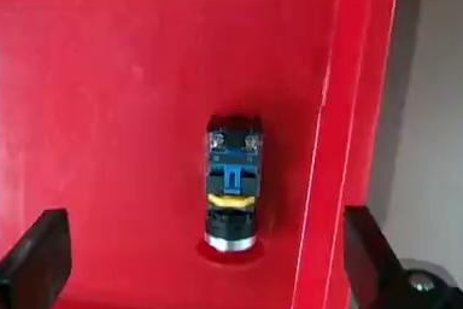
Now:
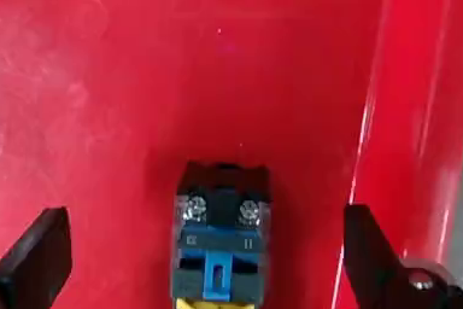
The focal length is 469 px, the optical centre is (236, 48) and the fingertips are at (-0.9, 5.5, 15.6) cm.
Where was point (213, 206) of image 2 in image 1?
[228, 138]
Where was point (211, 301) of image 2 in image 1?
[229, 194]
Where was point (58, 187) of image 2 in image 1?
[126, 134]
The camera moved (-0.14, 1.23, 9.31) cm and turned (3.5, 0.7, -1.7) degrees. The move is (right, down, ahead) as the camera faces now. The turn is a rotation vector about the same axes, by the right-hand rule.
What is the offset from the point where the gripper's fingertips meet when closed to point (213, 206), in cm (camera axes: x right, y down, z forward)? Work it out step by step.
In image 1: (228, 138)
Lens distortion: small
Without the rotation = (228, 138) rotated by (-3.5, -0.7, 1.7) degrees = (219, 168)
Shift in y = 168 - 206 = -38 px
Pixels from centre = 168 - 48 = 120 px
Depth = (focal length * move down - pixels from centre * move ahead) / shift = (469 * 1.23 - 120 * 9.31) / (-38) = (576.87 - 1117.2) / (-38) = -540.33 / (-38) = 14.2 cm
Right of the camera = (x - centre x) * depth / focal length = (213 - 236) * 14.2 / 469 = -0.7 cm
Down from the camera = (y - centre y) * depth / focal length = (206 - 48) * 14.2 / 469 = 4.8 cm
Offset = (right, down, depth) - fingertips = (-0.7, 4.8, 14.2) - (-0.9, 5.5, 15.6) = (0.2, -0.7, -1.4) cm
Is that point where the fingertips would close? yes
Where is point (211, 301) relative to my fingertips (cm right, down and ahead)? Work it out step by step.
In image 1: (229, 194)
Lens distortion: small
Without the rotation = (229, 194) rotated by (-3.5, -0.7, 1.7) degrees = (218, 226)
Shift in y = 226 - 301 = -75 px
Pixels from centre = 226 - 48 = 178 px
Depth = (focal length * move down - pixels from centre * move ahead) / shift = (469 * 1.23 - 178 * 9.31) / (-75) = (576.87 - 1657.18) / (-75) = -1080.31 / (-75) = 14.4 cm
Right of the camera = (x - centre x) * depth / focal length = (211 - 236) * 14.4 / 469 = -0.8 cm
Down from the camera = (y - centre y) * depth / focal length = (301 - 48) * 14.4 / 469 = 7.8 cm
Offset = (right, down, depth) - fingertips = (-0.8, 7.8, 14.4) - (-0.9, 5.5, 15.6) = (0.1, 2.3, -1.2) cm
Is that point where the fingertips would close? no
